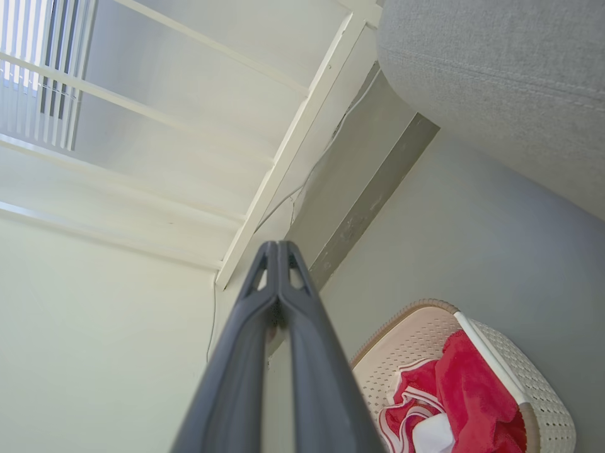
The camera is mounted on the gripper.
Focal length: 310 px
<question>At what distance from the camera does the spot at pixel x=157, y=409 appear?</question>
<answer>84cm.</answer>
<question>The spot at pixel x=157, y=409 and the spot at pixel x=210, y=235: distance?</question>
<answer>54cm.</answer>
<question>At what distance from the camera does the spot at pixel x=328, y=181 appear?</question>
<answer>91cm.</answer>
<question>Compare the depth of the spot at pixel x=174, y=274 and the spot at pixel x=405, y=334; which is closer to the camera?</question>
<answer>The spot at pixel x=405, y=334.</answer>
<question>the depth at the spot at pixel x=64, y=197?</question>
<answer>80cm.</answer>
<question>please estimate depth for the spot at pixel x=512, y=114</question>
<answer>22cm.</answer>
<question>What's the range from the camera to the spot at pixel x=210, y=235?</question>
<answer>101cm.</answer>
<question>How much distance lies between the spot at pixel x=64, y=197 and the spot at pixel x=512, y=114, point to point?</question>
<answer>101cm.</answer>
